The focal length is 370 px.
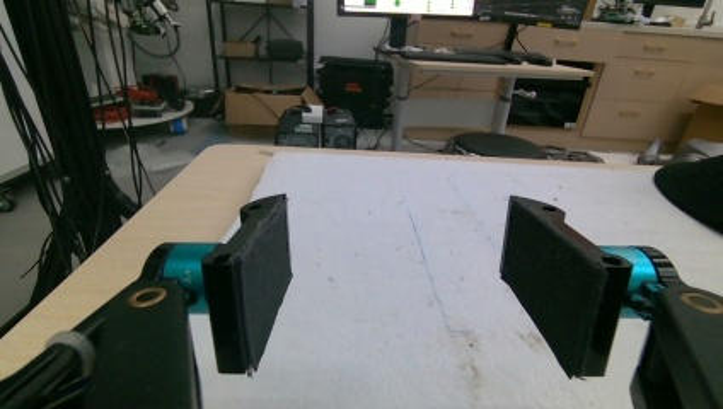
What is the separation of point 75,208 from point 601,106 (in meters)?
3.061

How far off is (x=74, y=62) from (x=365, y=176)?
0.992 meters

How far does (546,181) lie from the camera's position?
0.433 m

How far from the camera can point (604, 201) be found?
39.0 centimetres

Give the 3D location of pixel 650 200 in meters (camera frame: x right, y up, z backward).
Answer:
(0.315, 0.005, -0.400)

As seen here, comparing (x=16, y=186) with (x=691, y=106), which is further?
(x=691, y=106)

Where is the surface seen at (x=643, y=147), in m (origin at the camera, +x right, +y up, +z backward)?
(2.111, 0.430, -2.749)

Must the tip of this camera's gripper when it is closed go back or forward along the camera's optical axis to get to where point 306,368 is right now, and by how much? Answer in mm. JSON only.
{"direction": "forward", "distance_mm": 68}

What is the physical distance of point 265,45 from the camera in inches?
113.09

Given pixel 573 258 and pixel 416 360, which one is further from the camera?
pixel 416 360

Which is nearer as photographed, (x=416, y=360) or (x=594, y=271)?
(x=594, y=271)

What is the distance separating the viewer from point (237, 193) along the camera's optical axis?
388 mm

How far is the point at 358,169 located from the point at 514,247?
1.103 ft

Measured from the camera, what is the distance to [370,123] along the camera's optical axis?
2788 millimetres

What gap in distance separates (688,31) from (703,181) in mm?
2912

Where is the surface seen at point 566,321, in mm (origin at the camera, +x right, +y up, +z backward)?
(44, -25, -78)

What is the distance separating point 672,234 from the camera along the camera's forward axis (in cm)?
33.1

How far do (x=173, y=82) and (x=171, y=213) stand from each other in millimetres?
2877

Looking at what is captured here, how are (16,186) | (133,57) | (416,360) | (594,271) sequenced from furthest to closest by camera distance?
(133,57) → (16,186) → (416,360) → (594,271)

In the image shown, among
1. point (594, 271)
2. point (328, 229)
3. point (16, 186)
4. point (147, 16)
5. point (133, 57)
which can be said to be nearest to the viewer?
point (594, 271)

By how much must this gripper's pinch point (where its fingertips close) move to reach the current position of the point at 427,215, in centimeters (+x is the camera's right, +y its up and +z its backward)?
(5.0, -0.2, -22.4)

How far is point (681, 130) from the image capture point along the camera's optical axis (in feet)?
8.856

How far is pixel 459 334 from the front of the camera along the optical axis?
8.21 inches

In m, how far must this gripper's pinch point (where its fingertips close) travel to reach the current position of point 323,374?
0.104

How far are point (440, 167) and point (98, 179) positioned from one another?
1032 mm

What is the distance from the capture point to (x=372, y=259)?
27.0cm

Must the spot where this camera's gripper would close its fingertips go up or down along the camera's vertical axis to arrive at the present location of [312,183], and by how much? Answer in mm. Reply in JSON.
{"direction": "up", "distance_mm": 30}
